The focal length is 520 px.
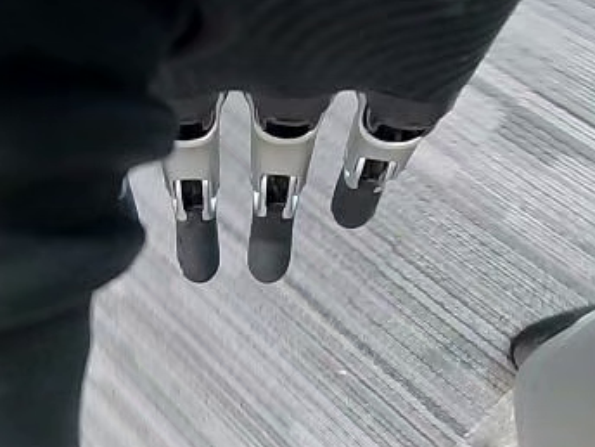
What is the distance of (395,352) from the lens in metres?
0.54

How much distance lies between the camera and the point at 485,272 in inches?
20.84

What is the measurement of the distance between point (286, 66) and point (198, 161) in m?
0.06

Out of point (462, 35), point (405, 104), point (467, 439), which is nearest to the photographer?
point (462, 35)

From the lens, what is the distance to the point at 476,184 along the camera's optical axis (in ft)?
1.81

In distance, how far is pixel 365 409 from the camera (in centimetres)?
53.5

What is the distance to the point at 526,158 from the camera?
54.1 centimetres

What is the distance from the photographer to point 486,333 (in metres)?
0.52

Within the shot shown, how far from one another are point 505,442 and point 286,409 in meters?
0.22

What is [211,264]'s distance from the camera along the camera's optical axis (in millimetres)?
173

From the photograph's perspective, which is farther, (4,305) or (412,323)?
(412,323)

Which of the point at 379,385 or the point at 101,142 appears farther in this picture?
the point at 379,385

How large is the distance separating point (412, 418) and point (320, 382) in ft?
0.33

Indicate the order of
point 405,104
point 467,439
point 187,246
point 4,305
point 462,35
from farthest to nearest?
point 467,439 → point 187,246 → point 405,104 → point 462,35 → point 4,305

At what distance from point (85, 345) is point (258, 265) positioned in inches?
5.27

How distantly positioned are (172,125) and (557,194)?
52.7cm

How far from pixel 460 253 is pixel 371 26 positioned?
1.601 feet

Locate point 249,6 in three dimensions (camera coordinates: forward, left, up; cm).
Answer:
(6.9, 0.6, 2.7)

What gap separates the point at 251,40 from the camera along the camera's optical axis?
0.248ft

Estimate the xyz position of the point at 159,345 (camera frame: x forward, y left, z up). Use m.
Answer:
(0.625, 0.171, -0.151)

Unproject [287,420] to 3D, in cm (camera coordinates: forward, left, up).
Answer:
(55.8, 1.0, -21.6)

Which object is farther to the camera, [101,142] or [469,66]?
[469,66]

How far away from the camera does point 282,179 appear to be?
156 mm
